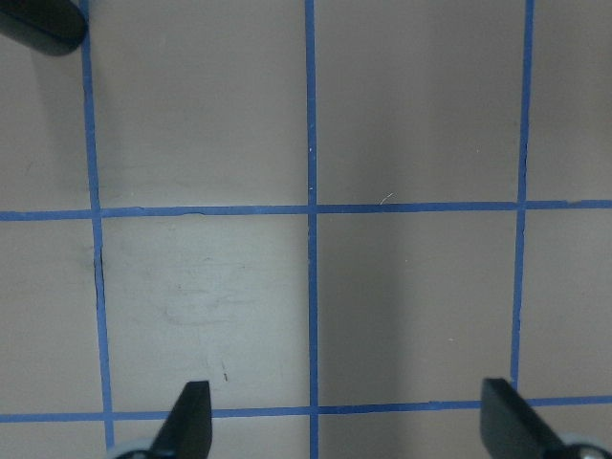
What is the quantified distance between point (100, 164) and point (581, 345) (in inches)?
23.51

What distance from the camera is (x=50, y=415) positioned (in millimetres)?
514

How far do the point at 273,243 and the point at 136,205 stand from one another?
0.158 meters

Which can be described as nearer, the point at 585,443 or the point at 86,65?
the point at 86,65

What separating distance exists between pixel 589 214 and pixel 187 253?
0.466 m

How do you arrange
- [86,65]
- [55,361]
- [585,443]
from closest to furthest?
[86,65], [55,361], [585,443]

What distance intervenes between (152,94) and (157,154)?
0.065 metres

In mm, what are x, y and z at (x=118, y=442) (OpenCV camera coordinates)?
(-227, 252, 521)

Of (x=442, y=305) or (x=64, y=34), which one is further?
(x=442, y=305)

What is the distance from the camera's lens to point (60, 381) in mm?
510

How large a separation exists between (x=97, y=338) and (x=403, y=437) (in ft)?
1.243

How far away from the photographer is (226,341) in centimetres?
51.3

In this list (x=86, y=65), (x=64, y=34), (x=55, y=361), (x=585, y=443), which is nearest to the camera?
(x=64, y=34)

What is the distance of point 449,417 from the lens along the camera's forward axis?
533 millimetres

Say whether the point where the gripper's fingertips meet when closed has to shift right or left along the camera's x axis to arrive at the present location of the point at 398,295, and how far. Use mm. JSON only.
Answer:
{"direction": "right", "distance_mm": 91}

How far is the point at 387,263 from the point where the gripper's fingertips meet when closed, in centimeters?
35.9

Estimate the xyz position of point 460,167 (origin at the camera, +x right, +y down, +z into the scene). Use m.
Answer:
(0.171, -0.069, 0.502)

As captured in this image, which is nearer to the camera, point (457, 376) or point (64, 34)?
point (64, 34)

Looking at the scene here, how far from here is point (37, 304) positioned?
0.500 meters

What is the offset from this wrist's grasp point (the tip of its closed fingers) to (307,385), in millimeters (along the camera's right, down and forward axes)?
(-15, 127, 361)

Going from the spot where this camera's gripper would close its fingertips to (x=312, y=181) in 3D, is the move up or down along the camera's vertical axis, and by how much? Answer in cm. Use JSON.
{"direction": "up", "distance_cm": 11.2}

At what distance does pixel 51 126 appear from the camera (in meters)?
0.481

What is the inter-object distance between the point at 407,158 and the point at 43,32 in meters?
0.385

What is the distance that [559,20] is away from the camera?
0.490 meters

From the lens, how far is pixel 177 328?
50.9 cm

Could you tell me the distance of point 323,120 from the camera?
0.492 m

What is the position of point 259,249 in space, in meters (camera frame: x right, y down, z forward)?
(-0.058, 0.023, 0.503)
